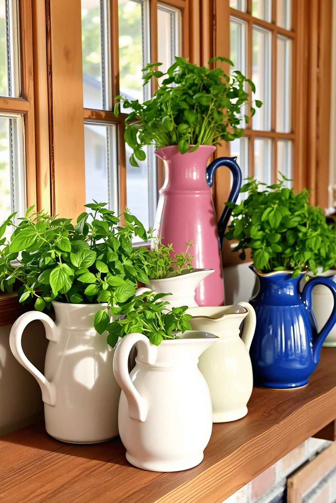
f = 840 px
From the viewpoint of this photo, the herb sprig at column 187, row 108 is 4.8 ft away.
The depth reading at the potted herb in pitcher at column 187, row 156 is 4.9 ft.
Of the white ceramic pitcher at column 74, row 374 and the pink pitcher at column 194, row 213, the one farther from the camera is the pink pitcher.
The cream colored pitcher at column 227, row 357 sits 4.4 ft from the camera.
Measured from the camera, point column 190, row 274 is 4.4 ft away.
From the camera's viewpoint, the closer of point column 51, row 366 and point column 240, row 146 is point column 51, row 366.
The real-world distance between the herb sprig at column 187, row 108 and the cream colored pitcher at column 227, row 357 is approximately 1.5 ft.
